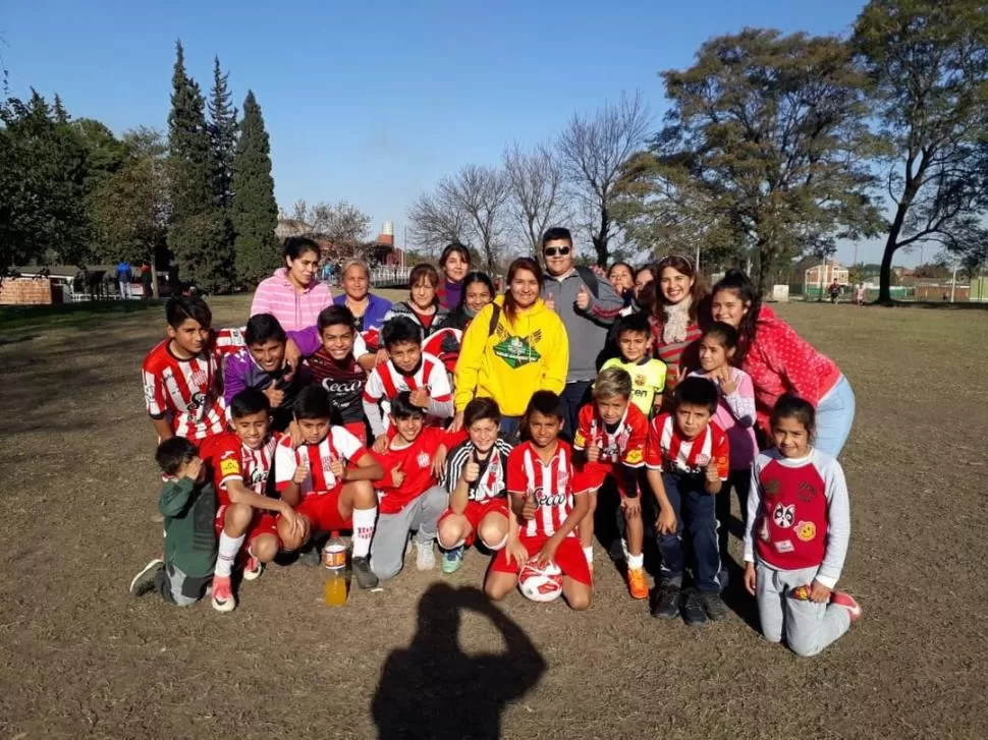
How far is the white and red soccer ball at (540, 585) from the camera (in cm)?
392.2
